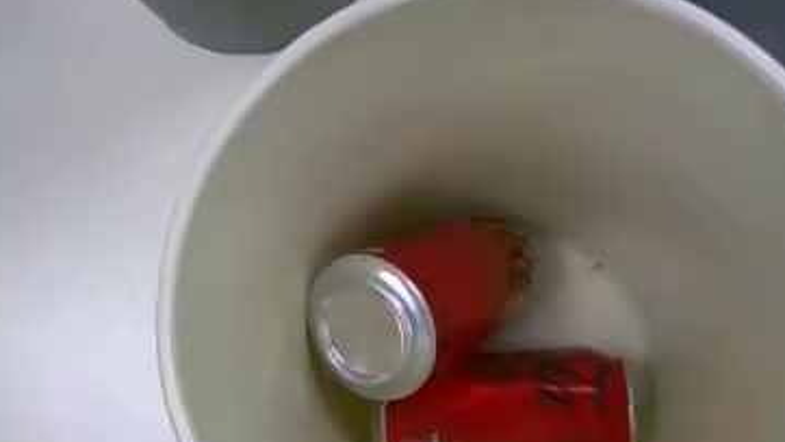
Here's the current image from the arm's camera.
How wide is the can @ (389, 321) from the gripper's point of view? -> 6.4 cm wide.
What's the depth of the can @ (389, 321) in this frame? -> The can @ (389, 321) sits about 35.7 cm away.
